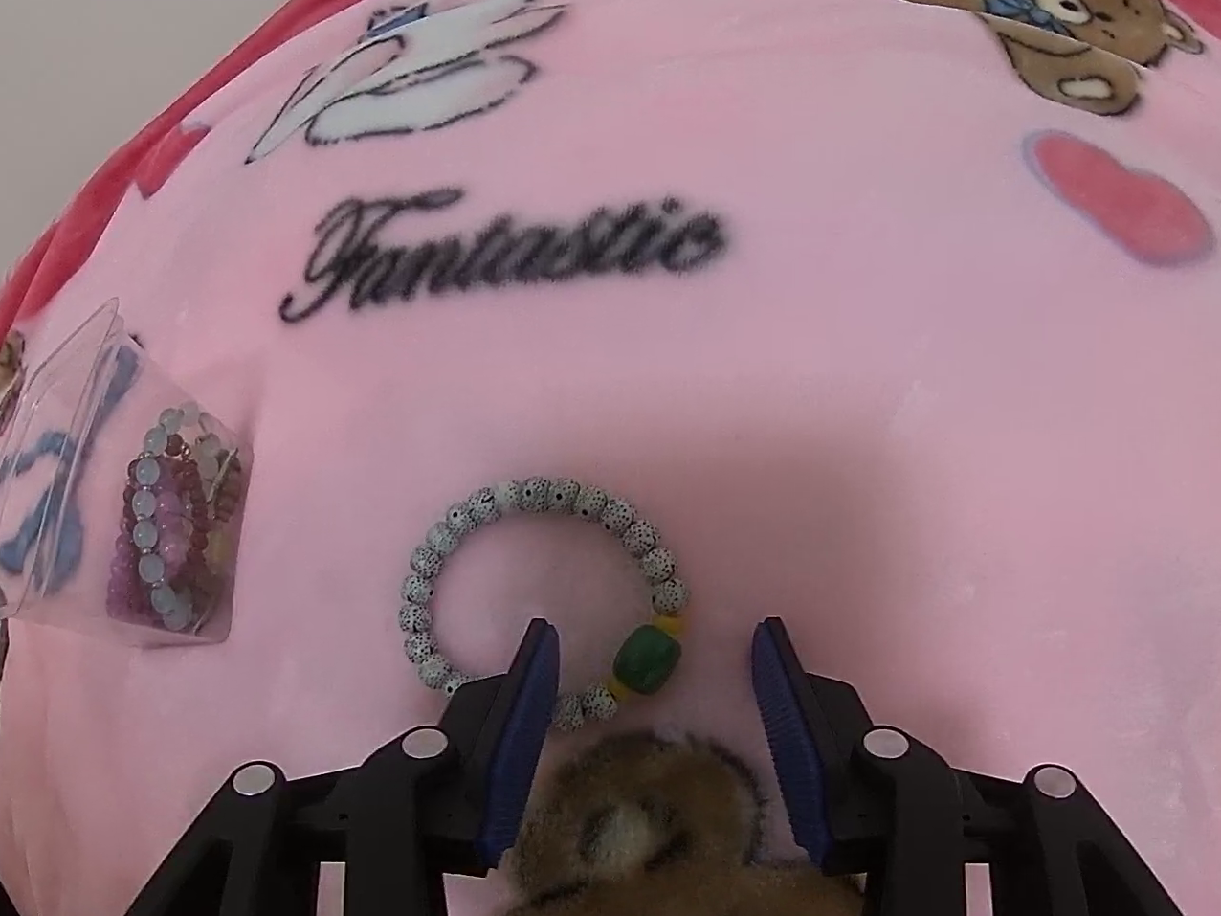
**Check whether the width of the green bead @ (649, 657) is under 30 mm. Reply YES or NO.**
YES

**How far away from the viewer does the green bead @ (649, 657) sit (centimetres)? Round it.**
12 cm

